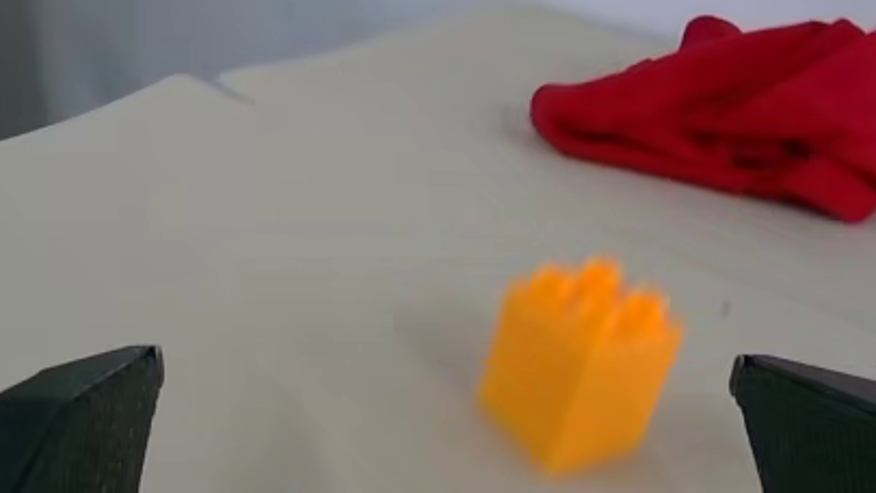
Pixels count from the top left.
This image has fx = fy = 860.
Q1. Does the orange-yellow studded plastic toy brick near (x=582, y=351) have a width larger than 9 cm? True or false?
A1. False

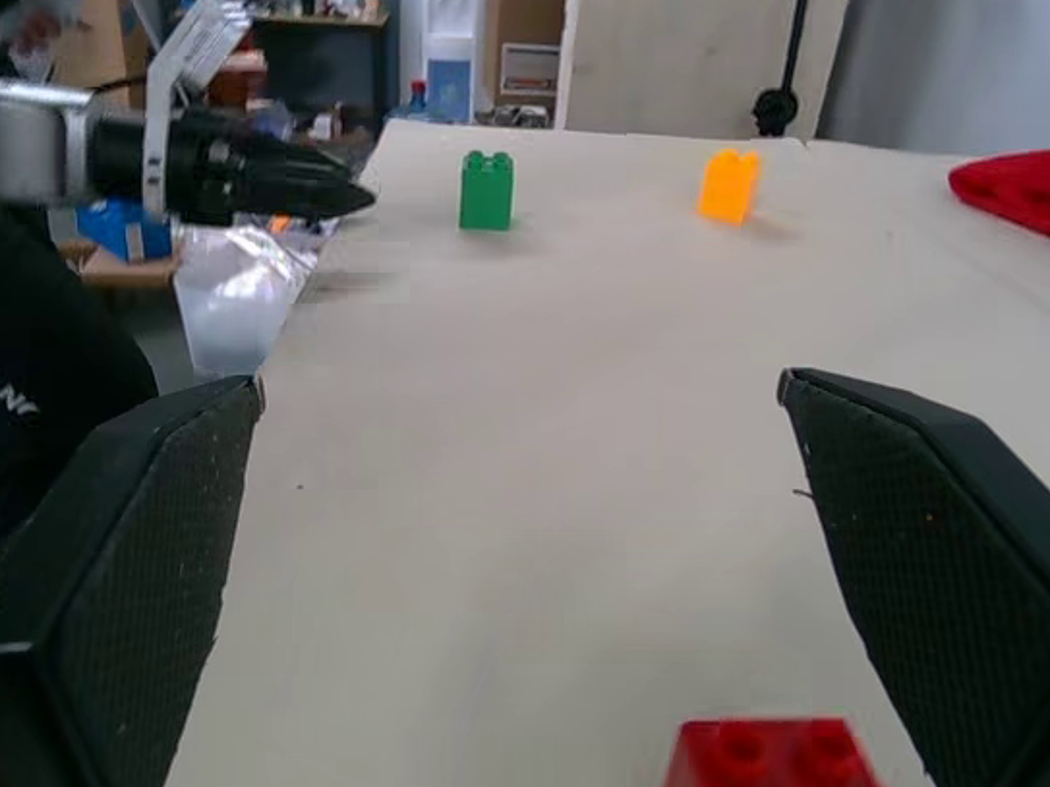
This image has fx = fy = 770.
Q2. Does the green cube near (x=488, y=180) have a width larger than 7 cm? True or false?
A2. False

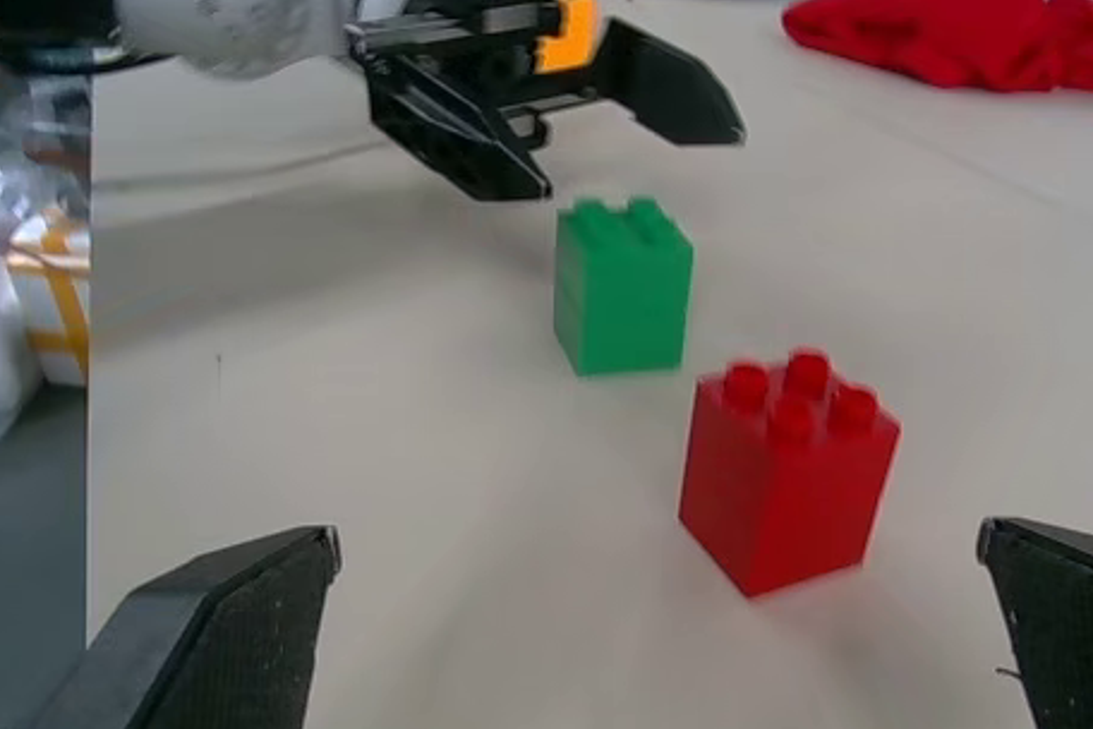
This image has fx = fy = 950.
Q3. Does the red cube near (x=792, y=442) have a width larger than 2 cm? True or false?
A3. True

